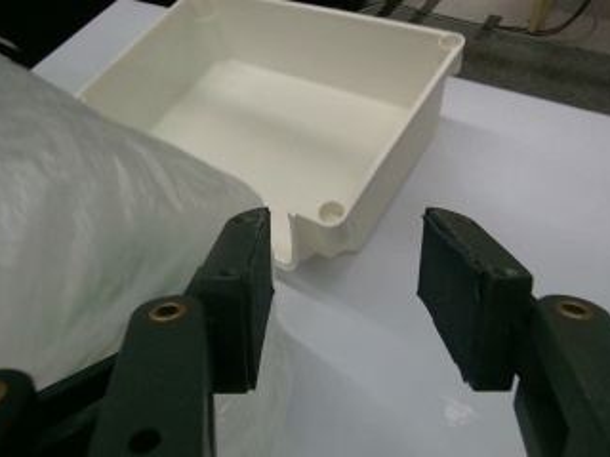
whether point (x=216, y=143) is farther from the viewer than point (x=401, y=210)
Answer: yes
Point (x=216, y=143) from point (x=401, y=210), distance (cm)? Digits only.
Answer: 20.4
What's the camera depth reading for point (x=309, y=147) (cm)? Digits only.
Answer: 39.1
